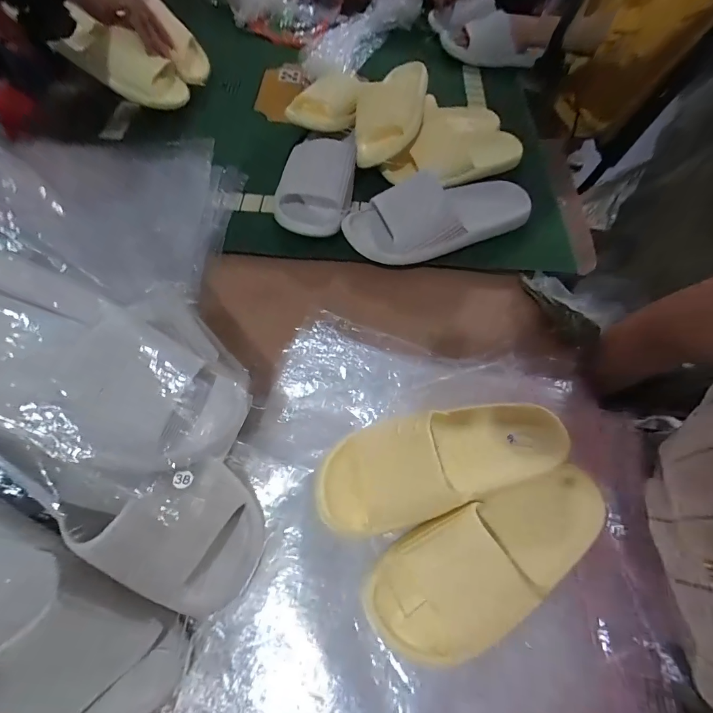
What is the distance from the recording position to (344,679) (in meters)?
0.317

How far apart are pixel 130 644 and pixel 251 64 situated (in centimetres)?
136.5

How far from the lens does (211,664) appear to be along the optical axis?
329 mm

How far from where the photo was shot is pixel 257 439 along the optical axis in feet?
1.363

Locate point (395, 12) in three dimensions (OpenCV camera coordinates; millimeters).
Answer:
(94, -830, 891)

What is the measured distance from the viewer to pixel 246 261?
54.2 centimetres

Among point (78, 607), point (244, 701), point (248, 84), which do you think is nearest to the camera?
point (78, 607)

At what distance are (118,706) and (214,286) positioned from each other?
0.441 m

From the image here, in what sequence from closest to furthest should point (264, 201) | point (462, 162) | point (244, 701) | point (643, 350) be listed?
point (244, 701) → point (643, 350) → point (264, 201) → point (462, 162)

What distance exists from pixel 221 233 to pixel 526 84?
0.853m

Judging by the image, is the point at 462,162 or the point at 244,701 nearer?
the point at 244,701

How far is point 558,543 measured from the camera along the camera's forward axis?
0.371 meters

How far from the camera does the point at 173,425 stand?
294 mm

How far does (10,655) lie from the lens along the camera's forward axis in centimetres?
24.8

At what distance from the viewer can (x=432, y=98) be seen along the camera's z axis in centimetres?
63.8

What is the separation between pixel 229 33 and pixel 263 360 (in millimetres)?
1078

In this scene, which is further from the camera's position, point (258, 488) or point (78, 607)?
point (258, 488)

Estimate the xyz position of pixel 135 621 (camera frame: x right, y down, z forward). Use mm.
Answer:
(-179, 214, 299)

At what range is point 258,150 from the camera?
74.4cm

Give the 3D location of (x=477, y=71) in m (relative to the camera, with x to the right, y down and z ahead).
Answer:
(0.297, -0.697, 0.903)

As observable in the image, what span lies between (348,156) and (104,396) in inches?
17.77

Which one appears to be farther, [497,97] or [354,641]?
[497,97]

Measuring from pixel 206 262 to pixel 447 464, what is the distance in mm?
419
